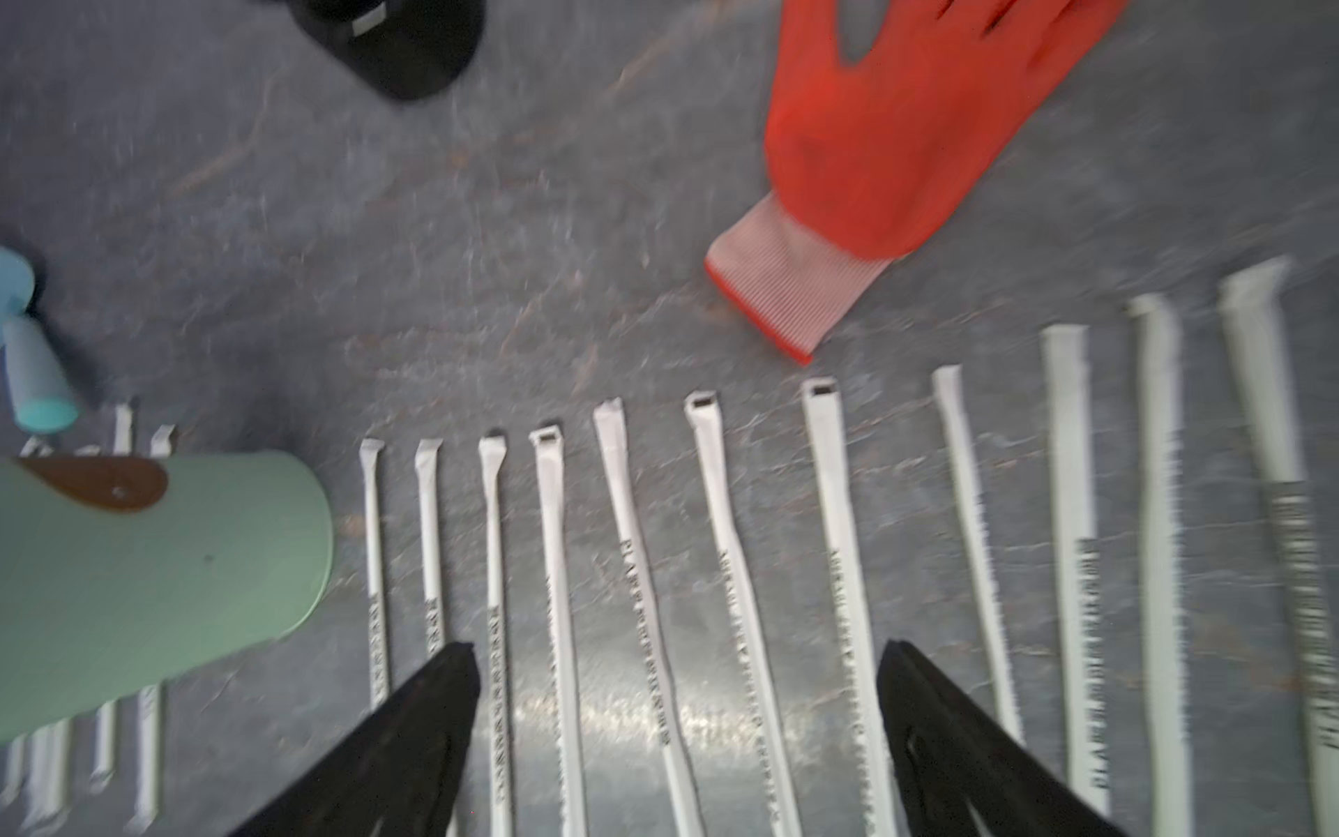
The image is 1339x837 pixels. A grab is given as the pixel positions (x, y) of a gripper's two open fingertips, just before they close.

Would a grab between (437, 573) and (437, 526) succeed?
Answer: No

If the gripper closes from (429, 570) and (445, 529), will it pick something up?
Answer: No

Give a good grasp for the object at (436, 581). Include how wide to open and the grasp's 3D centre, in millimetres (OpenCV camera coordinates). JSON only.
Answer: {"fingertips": [[414, 550], [459, 538]], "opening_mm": 30, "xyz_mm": [-130, 70, 258]}

